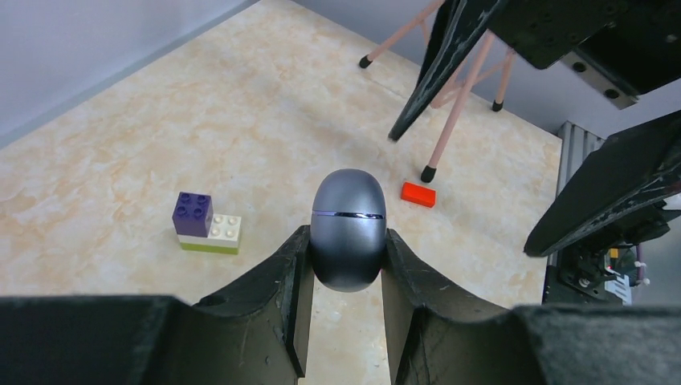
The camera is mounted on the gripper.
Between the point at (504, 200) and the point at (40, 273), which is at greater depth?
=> The point at (504, 200).
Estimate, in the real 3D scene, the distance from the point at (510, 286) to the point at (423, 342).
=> Approx. 47.3 centimetres.
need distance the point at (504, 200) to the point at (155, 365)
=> Approx. 61.0 centimetres.
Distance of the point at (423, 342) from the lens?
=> Approx. 7.2 centimetres.
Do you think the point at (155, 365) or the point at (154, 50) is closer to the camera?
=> The point at (155, 365).
